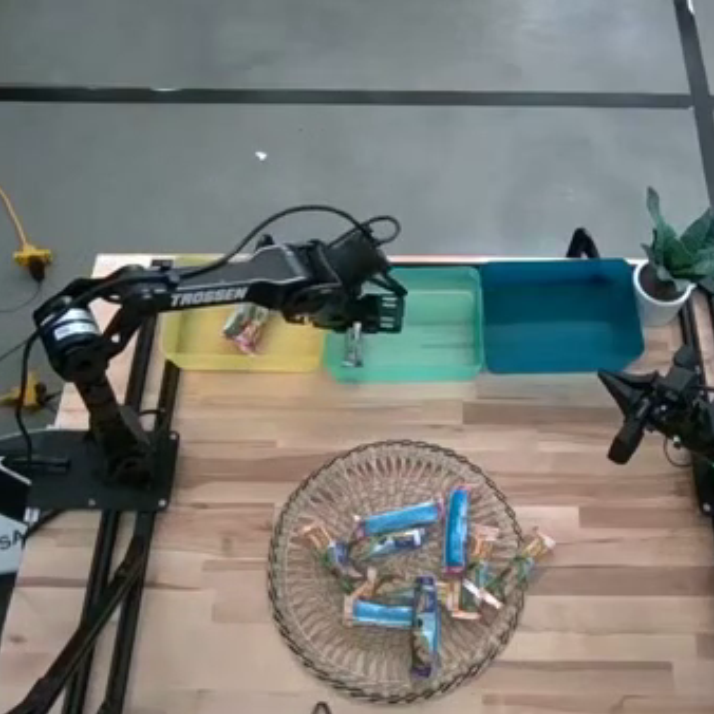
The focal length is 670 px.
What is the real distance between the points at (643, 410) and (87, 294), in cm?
69.9
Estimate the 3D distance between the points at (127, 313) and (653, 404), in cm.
66.4
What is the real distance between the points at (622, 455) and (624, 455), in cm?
0.4
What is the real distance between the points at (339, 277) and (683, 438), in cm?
49.6
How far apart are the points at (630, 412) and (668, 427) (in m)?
0.052
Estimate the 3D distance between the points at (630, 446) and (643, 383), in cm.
10.2
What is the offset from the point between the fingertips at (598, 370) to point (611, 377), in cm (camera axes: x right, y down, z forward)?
1.4, 0.9, -1.5
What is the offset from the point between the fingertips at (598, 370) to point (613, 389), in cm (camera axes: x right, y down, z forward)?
1.7, 2.7, -1.5
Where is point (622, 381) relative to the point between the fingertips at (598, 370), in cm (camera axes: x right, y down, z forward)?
2.9, 1.5, -1.4
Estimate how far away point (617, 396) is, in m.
0.941
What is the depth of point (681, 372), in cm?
85.5
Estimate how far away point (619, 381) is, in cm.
93.2
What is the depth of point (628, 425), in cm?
87.4
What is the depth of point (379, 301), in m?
0.961
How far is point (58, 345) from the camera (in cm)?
68.4
